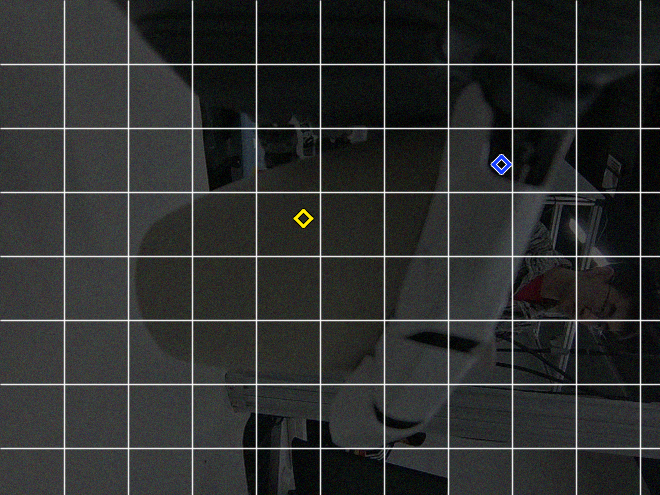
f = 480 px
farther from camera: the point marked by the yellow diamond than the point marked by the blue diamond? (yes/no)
yes
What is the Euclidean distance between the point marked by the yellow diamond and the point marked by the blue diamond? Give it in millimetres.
55
